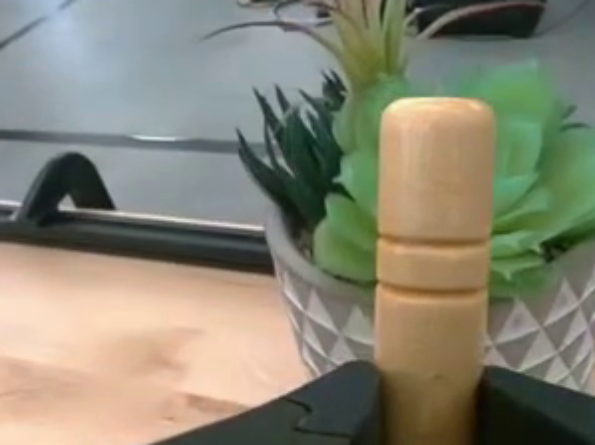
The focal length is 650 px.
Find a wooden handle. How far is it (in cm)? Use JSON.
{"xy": [438, 130], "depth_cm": 8.7}
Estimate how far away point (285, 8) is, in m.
3.241
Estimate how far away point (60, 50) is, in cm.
316.9
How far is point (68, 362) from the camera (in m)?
0.374
